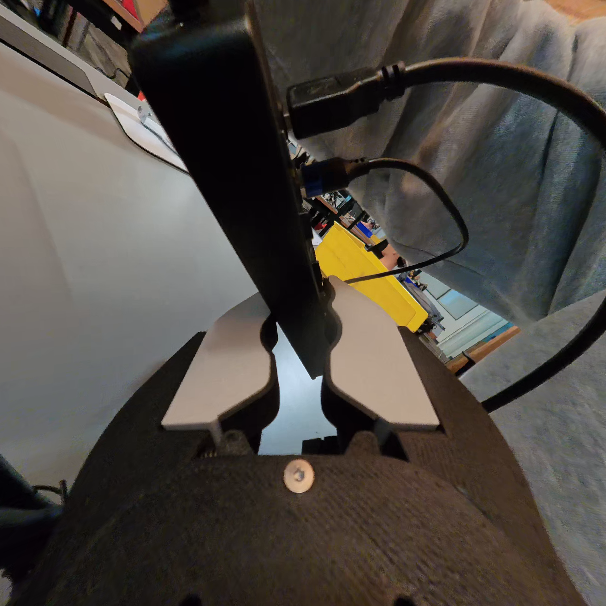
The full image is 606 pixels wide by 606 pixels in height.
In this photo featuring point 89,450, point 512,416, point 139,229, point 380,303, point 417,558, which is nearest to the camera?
point 417,558

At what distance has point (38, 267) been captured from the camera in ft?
0.509

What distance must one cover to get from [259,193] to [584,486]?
0.236 metres

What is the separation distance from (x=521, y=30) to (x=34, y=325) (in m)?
0.311

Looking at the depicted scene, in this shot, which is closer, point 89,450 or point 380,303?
point 89,450

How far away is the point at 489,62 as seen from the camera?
65 mm

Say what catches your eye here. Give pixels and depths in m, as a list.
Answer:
- black hub [223,170]: 0.057 m

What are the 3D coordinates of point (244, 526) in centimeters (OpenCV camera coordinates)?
(-1.0, 3.8, 4.4)

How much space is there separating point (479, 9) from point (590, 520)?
0.904 ft

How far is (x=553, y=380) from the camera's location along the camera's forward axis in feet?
0.599

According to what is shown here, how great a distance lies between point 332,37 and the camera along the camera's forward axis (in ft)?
0.413

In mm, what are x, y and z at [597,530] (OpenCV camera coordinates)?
(159, 123, 137)

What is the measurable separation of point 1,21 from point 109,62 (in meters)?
4.468

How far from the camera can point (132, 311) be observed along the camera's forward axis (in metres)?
0.180

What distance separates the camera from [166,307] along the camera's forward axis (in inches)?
8.04

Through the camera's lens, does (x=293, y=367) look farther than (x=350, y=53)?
Yes

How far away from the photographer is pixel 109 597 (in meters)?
0.037

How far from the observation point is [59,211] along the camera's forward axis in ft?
0.636
